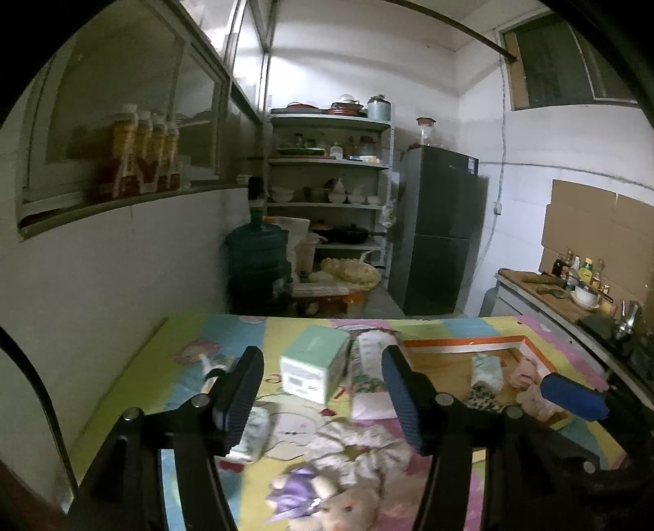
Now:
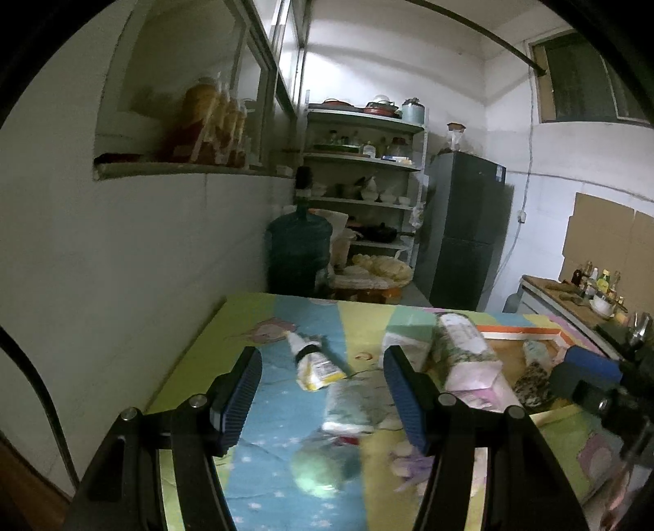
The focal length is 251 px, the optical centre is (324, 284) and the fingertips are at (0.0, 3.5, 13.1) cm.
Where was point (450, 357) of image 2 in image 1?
[354, 385]
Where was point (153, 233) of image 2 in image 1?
[78, 272]
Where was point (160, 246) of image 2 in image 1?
[87, 283]
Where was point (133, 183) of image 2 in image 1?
[55, 234]
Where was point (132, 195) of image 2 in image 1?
[54, 245]
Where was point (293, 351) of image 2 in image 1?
[204, 373]
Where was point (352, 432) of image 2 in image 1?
[232, 458]
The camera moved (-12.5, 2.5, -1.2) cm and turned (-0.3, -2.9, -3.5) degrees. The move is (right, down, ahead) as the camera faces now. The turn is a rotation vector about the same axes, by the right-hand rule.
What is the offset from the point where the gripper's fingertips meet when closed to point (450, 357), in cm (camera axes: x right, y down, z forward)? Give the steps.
Same point in image 1: (354, 385)
Lens distortion: too large to triangulate
Depth by eye ≈ 29.3 cm
Right of the camera ≈ 16.7 cm
Down from the camera ≈ 9.7 cm
Offset = (right, down, depth) − fingertips = (16.7, 9.7, 29.3) − (0.0, 3.5, 13.1) = (16.7, 6.2, 16.2) cm
Between the fingers? no
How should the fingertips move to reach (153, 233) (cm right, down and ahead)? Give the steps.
Same point in image 1: (78, 272)
Lens distortion: too large to triangulate
Depth by eye ≈ 25.3 cm
Right of the camera ≈ -21.2 cm
Down from the camera ≈ -6.4 cm
Offset = (right, down, depth) − fingertips = (-21.2, -6.4, 25.3) − (0.0, 3.5, 13.1) = (-21.2, -9.9, 12.2) cm
Between the fingers? no
